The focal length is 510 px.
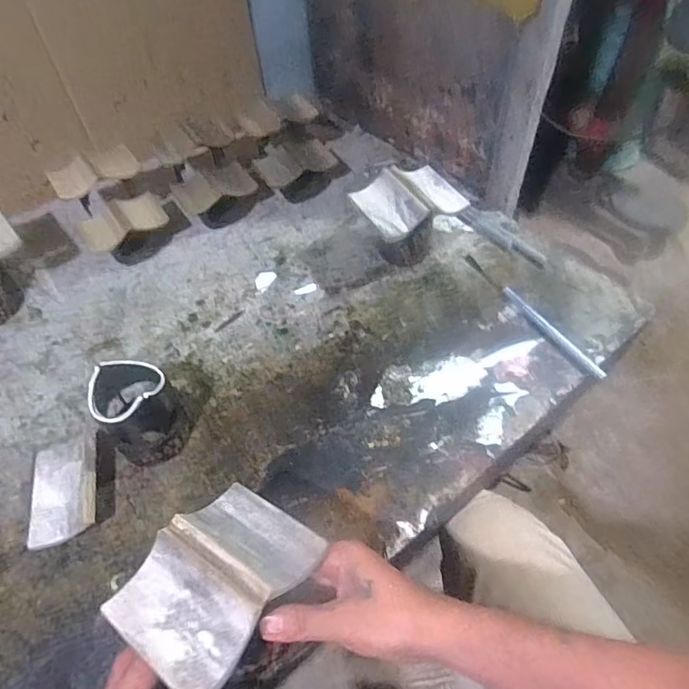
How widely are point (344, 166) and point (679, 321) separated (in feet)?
2.487

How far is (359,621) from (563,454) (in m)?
0.794

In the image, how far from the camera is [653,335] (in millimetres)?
1013

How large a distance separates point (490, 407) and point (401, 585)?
24.5 centimetres

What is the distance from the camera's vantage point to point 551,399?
558mm

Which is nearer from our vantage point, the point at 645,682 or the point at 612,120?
the point at 645,682

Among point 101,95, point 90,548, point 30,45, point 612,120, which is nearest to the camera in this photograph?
point 90,548

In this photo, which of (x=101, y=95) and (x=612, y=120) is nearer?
(x=101, y=95)

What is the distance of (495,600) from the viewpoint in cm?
48.8

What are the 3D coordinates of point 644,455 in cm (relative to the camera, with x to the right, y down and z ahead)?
(58.3, 21.5, 97.5)

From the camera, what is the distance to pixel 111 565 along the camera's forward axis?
0.465 m

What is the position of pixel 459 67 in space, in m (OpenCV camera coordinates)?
(0.156, -0.374, 0.668)

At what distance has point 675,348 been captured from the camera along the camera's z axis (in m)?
1.009

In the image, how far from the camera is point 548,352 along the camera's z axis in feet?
1.951

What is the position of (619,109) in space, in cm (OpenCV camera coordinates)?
(54.8, -46.9, 98.0)

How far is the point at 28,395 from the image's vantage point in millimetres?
585

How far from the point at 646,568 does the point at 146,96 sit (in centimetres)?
119.8

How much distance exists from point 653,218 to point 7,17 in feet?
3.696

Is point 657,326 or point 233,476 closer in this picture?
point 233,476

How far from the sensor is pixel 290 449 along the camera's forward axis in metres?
0.536

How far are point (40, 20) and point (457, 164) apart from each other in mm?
604

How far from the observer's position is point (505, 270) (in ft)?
2.224

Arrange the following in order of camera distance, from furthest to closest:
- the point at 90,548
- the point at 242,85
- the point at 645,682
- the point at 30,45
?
the point at 242,85 > the point at 30,45 > the point at 90,548 > the point at 645,682
